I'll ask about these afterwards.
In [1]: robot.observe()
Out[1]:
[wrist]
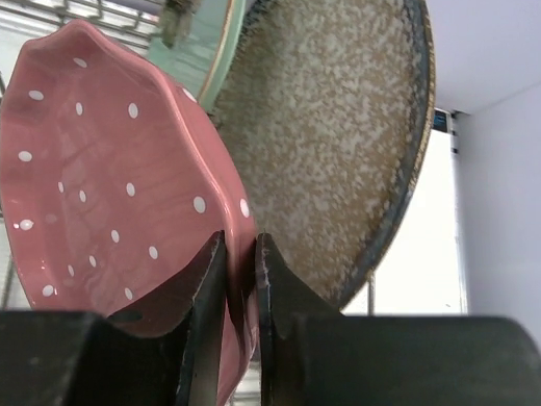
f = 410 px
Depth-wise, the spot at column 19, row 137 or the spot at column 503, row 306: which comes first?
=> The spot at column 19, row 137
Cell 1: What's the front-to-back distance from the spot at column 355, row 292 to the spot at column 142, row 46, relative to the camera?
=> 22.2cm
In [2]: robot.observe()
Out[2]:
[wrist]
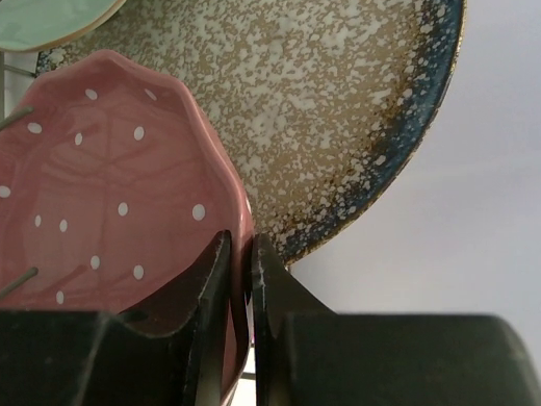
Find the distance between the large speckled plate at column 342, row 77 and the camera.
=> 20.6cm
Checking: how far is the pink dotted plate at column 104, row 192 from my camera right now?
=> 19.3cm
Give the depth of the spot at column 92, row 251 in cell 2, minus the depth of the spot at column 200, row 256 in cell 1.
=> 7.9cm
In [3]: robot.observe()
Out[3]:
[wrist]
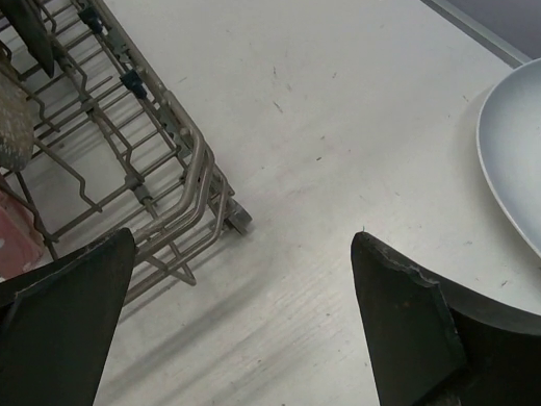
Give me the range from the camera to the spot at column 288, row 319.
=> 31.8cm
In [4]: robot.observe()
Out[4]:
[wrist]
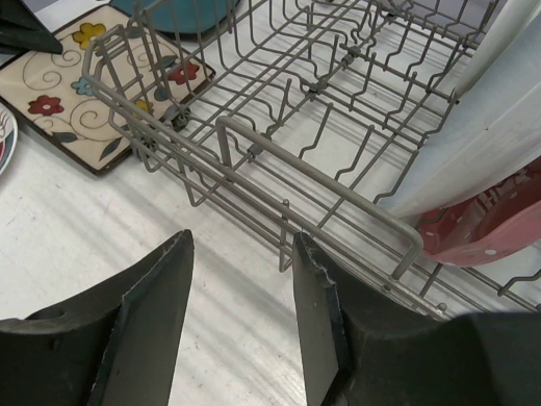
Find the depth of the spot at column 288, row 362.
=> 36.0cm
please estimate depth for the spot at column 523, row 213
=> 24.8cm
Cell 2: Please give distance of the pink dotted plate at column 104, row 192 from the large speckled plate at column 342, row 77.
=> 13.1cm
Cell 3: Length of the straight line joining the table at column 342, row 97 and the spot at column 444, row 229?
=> 15.1cm
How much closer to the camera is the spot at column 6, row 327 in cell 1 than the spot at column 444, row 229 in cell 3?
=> 29.2cm
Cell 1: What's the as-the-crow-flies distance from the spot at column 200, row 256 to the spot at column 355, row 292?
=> 9.2cm
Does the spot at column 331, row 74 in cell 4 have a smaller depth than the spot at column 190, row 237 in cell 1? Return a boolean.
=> False
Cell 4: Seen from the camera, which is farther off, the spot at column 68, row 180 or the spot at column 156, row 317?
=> The spot at column 68, row 180
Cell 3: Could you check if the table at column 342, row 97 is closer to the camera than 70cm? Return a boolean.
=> True
